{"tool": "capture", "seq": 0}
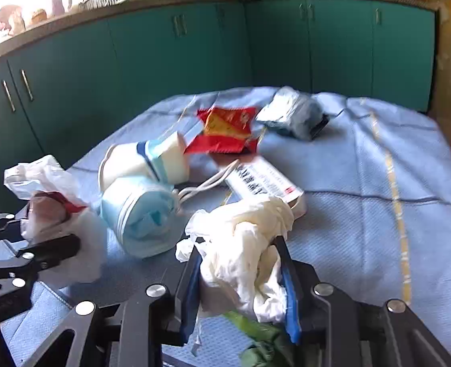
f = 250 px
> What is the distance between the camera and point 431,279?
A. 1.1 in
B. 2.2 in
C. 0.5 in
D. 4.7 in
D
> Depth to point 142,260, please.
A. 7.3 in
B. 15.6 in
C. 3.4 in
A
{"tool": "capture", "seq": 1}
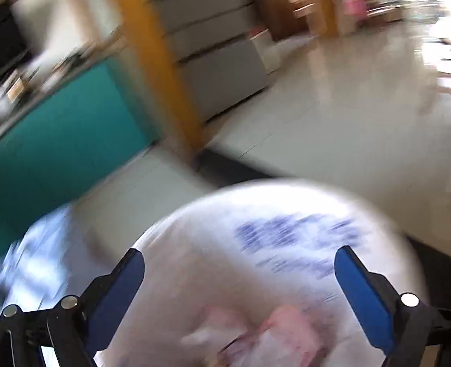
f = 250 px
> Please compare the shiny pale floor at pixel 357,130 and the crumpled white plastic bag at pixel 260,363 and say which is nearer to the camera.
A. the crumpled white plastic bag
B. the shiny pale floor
A
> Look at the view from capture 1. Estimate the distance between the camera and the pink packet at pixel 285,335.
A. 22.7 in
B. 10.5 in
B
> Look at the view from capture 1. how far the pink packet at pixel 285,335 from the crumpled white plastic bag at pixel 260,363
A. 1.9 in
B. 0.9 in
A
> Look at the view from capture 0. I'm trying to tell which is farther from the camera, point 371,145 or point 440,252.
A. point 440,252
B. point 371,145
B
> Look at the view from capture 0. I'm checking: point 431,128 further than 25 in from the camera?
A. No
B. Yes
A
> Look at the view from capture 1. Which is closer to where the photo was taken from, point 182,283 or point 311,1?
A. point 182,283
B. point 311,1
A
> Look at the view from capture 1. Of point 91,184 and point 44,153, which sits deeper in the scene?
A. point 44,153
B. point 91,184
B
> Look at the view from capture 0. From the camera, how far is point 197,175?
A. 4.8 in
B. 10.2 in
B
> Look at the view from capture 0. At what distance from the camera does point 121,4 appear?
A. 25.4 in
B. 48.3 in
A
